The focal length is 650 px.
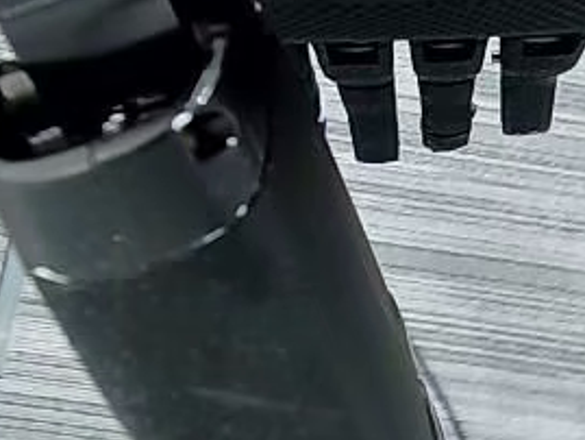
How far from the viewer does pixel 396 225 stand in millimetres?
582

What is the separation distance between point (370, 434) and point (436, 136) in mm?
76

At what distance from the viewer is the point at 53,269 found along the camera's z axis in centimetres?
7.4

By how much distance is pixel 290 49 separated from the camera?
3.18 inches

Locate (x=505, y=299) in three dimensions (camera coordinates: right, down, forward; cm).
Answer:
(18.9, 7.0, 56.6)

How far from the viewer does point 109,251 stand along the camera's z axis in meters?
0.071

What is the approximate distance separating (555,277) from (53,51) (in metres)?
0.563

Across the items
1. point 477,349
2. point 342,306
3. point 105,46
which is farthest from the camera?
point 477,349

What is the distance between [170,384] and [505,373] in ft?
1.736

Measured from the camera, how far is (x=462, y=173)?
0.583 metres

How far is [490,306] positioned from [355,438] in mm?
500

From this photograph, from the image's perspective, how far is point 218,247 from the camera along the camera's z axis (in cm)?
7.3

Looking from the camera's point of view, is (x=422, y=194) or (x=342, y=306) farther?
(x=422, y=194)

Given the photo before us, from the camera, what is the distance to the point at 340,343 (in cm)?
8.9

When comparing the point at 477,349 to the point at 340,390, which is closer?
the point at 340,390

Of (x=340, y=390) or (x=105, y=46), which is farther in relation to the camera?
(x=340, y=390)

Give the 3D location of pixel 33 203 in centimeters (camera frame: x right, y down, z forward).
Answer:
(-2.5, -0.2, 7.0)

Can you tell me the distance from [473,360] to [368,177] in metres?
0.185

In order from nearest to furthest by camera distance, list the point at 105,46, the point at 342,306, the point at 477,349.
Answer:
the point at 105,46 → the point at 342,306 → the point at 477,349

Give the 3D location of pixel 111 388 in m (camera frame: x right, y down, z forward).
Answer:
(-0.022, 0.021, 0.087)

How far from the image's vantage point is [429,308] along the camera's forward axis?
1.874ft

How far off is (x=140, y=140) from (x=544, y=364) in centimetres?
55.9

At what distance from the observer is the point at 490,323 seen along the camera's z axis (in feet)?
1.852
